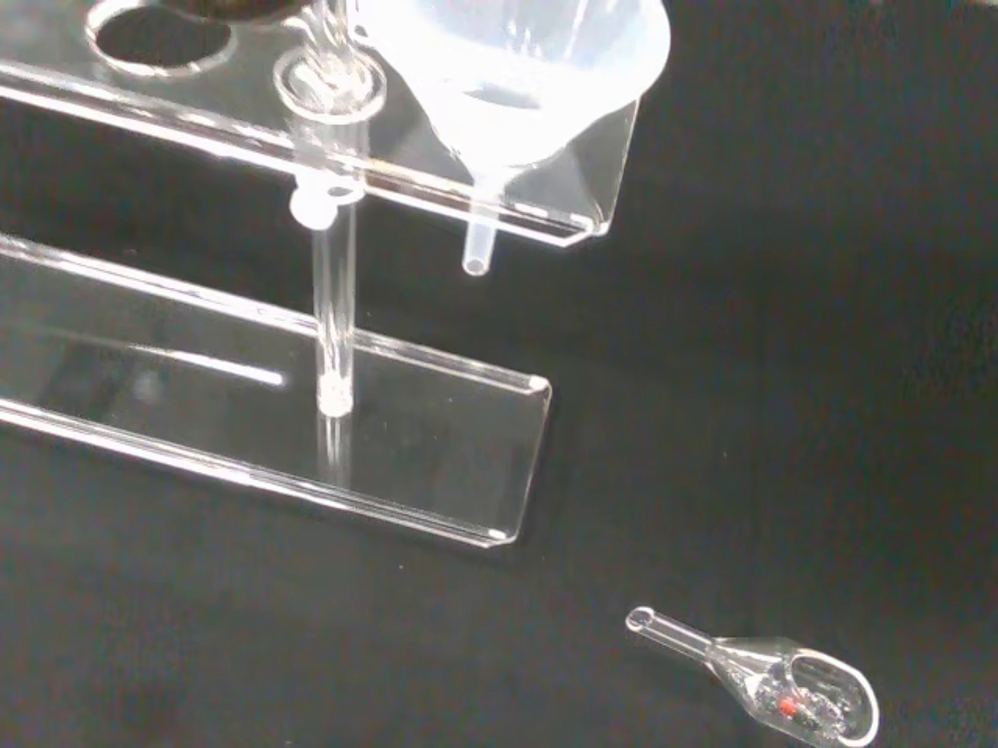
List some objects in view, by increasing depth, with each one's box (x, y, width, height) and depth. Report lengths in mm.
1. clear plastic funnel: [627, 608, 252, 140], 392 mm
2. clear acrylic rack: [0, 0, 641, 547], 447 mm

